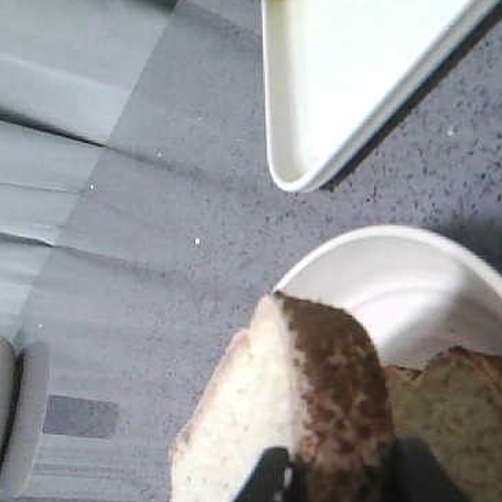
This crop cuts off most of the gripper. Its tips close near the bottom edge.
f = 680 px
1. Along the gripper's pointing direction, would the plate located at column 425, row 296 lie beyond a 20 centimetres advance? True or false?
False.
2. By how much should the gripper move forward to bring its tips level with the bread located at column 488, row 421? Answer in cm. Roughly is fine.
3 centimetres or so.
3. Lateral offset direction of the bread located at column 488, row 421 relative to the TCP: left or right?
Right!
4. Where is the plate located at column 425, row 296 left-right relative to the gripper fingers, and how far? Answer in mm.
Approximately 22 millimetres right.
